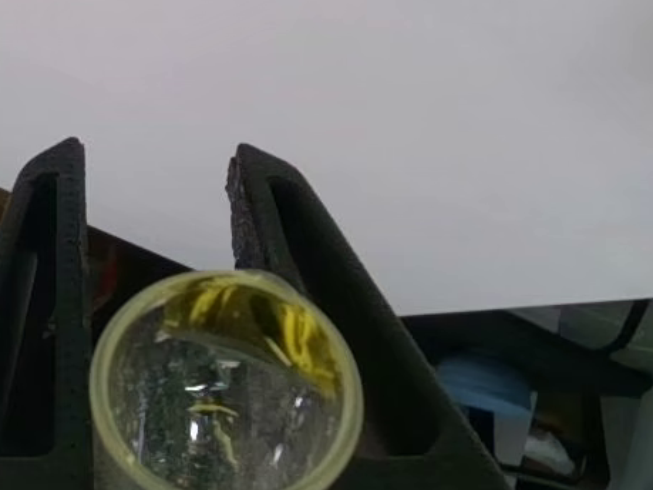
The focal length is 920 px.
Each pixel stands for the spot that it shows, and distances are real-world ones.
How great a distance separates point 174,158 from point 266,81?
0.094 m

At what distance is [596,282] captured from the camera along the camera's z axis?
33.2 centimetres

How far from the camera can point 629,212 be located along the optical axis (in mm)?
268

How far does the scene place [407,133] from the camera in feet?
0.845

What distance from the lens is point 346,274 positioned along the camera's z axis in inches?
4.21

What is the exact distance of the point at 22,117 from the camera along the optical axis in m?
0.343

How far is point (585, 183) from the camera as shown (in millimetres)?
257

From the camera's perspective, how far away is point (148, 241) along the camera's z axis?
47.8 centimetres

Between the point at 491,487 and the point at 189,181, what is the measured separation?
0.285 m

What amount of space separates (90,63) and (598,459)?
2689mm

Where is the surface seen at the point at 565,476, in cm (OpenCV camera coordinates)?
(60.8, 61.7, 273.2)

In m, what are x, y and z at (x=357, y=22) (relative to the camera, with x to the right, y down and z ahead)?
(0.006, -0.049, 0.210)

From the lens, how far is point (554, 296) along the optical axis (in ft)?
1.181
